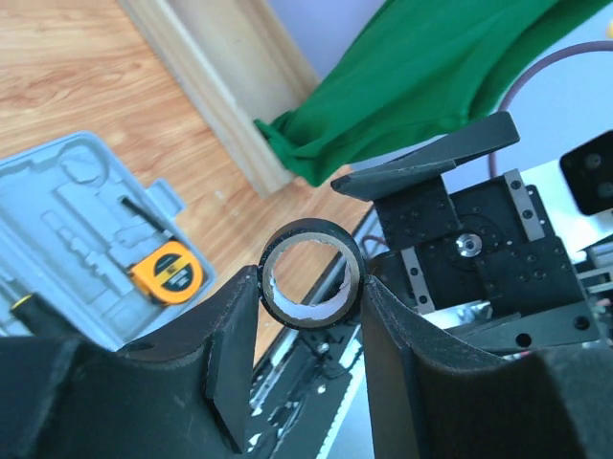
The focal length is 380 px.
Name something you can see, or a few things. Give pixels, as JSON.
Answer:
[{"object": "black tape ring", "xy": [311, 227]}]

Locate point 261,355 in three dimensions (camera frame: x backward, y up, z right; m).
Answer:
(-0.103, -0.034, -0.014)

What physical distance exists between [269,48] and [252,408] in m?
0.67

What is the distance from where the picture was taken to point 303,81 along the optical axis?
25.85 inches

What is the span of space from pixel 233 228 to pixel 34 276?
8.69 inches

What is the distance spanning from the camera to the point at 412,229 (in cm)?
25.0

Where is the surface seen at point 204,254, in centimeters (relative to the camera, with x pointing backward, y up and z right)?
(-43.3, -2.5, -12.5)

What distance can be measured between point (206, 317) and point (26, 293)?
0.920 ft

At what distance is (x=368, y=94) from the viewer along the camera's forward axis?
1.329 feet

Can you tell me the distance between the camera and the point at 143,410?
0.04 m

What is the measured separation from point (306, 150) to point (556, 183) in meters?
0.31

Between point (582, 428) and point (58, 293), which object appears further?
point (58, 293)

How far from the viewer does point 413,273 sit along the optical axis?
0.823 feet

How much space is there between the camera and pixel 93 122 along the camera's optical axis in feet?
1.31

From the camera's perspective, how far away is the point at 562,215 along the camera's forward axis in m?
0.23

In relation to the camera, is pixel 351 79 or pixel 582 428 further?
pixel 351 79

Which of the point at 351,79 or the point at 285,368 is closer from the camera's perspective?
the point at 351,79

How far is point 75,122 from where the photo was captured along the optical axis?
0.39m
